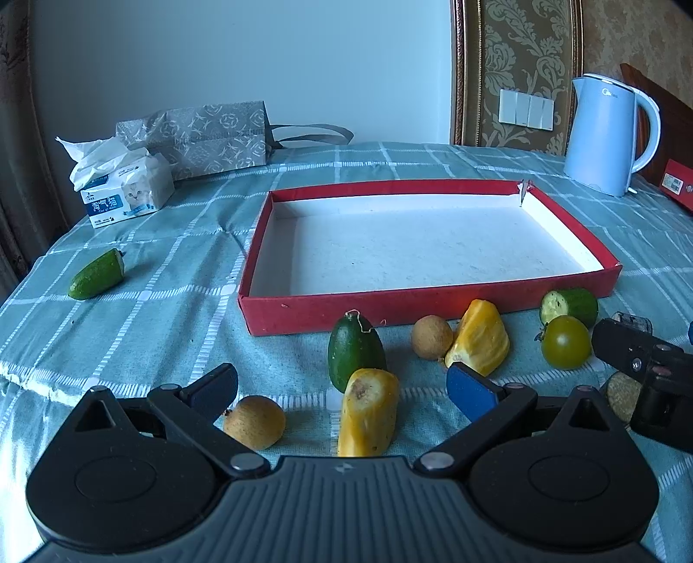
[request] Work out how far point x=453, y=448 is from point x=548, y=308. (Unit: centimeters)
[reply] 19.1 centimeters.
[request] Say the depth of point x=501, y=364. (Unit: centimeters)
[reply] 18.8 centimeters.
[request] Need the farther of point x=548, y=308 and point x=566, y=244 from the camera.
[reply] Point x=566, y=244.
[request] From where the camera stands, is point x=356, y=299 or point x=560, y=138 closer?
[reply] Point x=356, y=299.
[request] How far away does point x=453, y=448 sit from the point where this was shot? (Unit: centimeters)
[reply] 6.4 centimeters.
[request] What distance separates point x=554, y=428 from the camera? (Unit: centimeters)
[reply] 6.4 centimeters.
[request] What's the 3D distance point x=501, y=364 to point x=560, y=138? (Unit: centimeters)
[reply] 85.7 centimeters.
